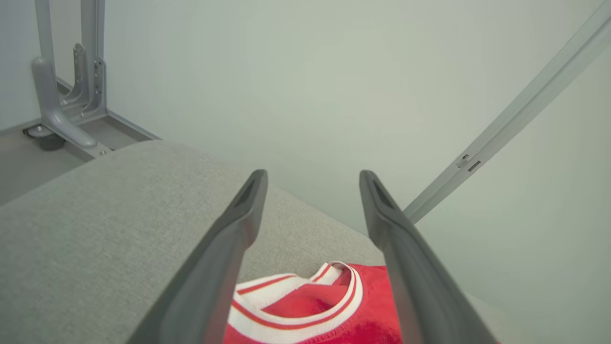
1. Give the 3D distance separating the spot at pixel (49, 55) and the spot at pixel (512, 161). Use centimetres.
approx. 116.2 cm
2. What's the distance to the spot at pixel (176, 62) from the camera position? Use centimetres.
approx. 61.5 cm
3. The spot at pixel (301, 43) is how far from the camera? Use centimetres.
approx. 52.8 cm
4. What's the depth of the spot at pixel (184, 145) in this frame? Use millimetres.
approx. 387 mm
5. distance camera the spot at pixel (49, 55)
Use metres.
approx. 0.533 m
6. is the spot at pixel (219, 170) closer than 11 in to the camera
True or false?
false
